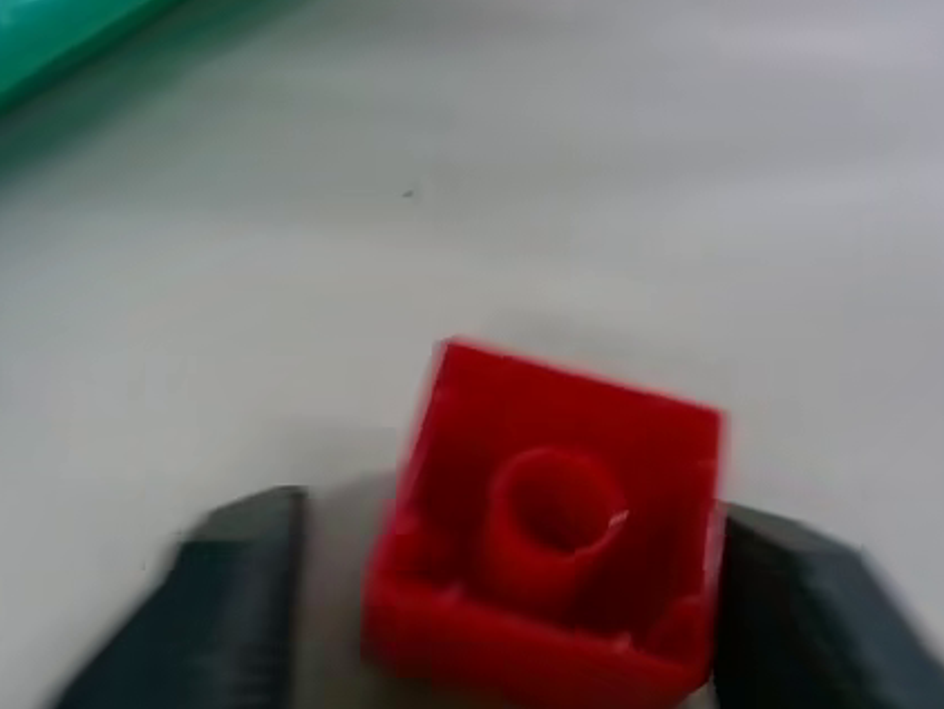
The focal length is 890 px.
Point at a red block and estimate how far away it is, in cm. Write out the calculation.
Position in the image: (544, 569)
Endpoints: (516, 704), (604, 380)
Size in the image = sqrt((604 - 516)^2 + (704 - 380)^2) = 336 px
Real size ≈ 3.6 cm
Depth = focal length * real size / size in the image = 890 * 3.6 / 336 = 9.5 cm
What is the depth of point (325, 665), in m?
0.098
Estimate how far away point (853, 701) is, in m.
0.066
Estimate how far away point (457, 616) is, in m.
0.082
